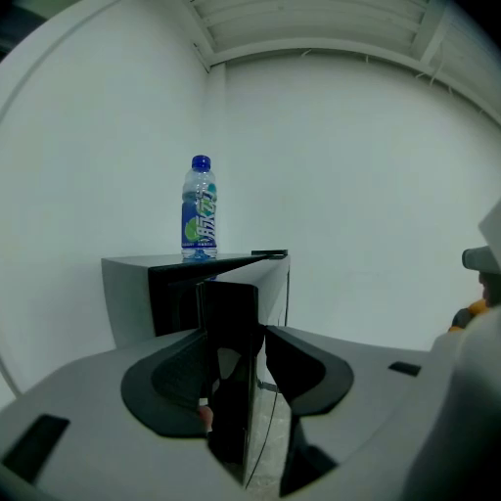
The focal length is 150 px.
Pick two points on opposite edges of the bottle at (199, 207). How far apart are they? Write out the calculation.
Physical size ≈ 6.3 cm
Opposite edges: (182, 207), (215, 207)
Size in the image = 215 − 182 = 33 px
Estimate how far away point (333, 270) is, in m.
0.70
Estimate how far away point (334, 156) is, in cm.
65.7
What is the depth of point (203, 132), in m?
0.84
